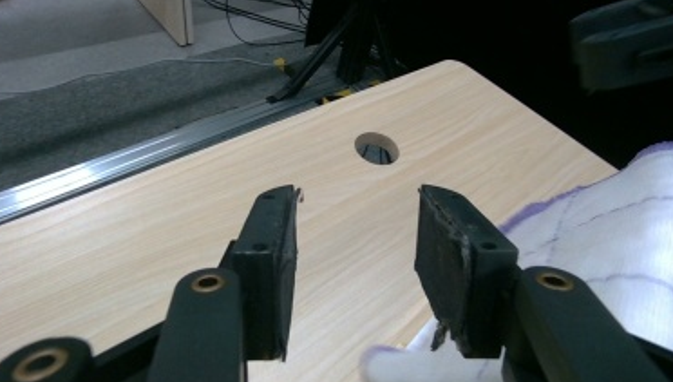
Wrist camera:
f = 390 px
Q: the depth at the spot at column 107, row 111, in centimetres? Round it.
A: 122 centimetres
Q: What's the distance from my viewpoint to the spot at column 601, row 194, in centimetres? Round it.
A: 17 centimetres
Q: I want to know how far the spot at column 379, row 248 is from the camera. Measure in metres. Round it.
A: 0.34 metres
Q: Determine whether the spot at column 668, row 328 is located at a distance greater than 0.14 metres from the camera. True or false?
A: false
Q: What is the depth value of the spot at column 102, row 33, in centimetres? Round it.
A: 147 centimetres
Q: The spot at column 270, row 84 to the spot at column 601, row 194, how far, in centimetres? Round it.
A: 141 centimetres
